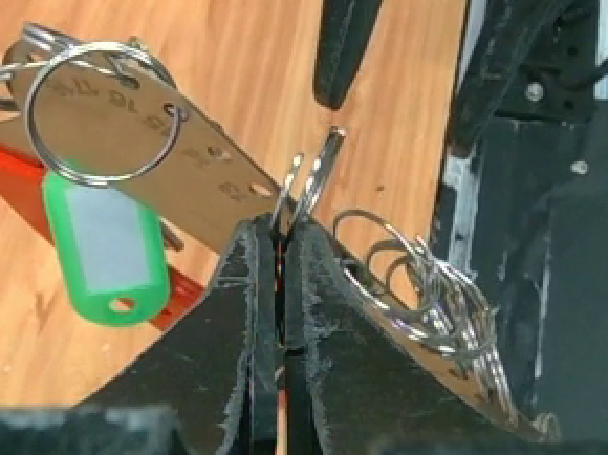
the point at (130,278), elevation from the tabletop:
327 millimeters
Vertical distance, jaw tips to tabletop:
332 millimeters
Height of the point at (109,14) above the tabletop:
0 millimeters
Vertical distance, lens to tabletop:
467 millimeters
